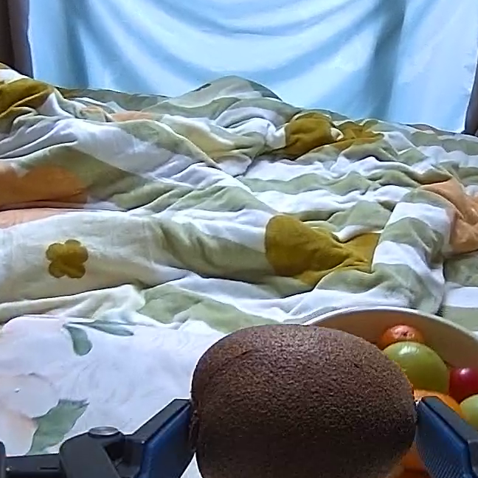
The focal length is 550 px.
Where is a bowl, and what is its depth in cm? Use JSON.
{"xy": [460, 347], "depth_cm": 41.4}
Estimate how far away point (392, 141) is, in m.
1.158
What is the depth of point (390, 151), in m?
1.117
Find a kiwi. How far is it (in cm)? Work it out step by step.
Position in the image: (305, 416)
Edges: (193, 421), (415, 415)
Span in the image = √((415 - 193)² + (421 - 415)²) = 222 px
True span ≈ 5.2 cm
Depth = focal length × true span / span in the image = 550 × 5.2 / 222 = 12.9 cm
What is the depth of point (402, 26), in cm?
138.1
